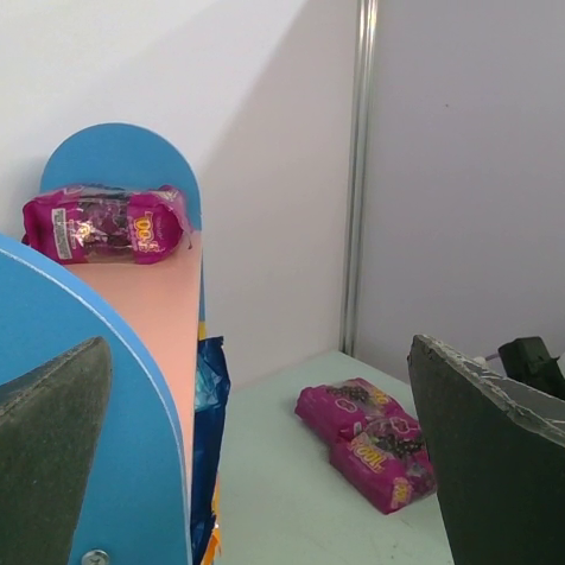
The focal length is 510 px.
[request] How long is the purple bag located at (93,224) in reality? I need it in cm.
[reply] 16.2 centimetres
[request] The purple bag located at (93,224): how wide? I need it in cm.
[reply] 7.6 centimetres
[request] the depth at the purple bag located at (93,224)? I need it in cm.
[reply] 51.5 centimetres
